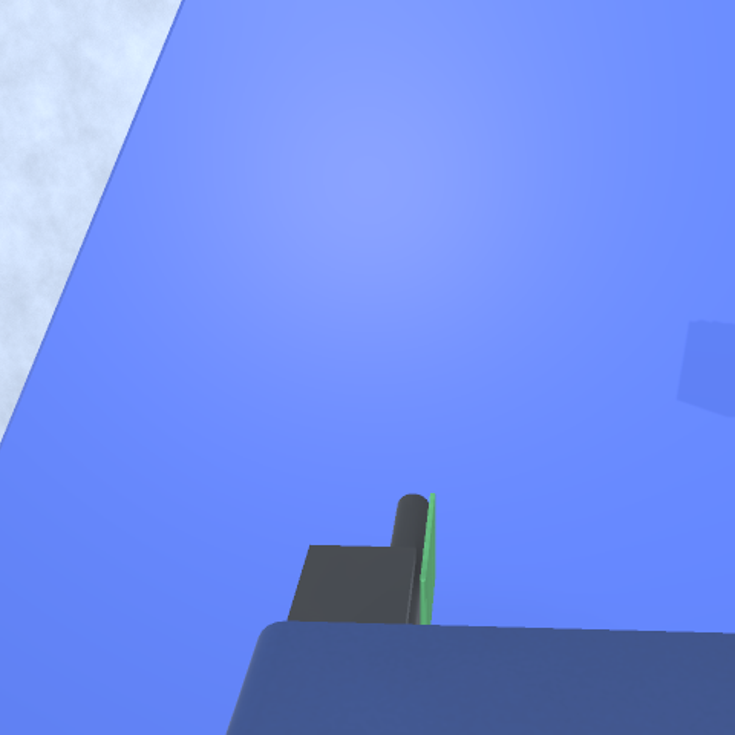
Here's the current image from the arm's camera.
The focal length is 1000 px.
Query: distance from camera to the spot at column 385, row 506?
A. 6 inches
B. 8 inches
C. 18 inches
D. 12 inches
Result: D. 12 inches
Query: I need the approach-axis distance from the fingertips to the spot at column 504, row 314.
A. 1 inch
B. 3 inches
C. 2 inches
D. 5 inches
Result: D. 5 inches
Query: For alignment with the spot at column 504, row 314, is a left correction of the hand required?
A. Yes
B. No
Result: A. Yes
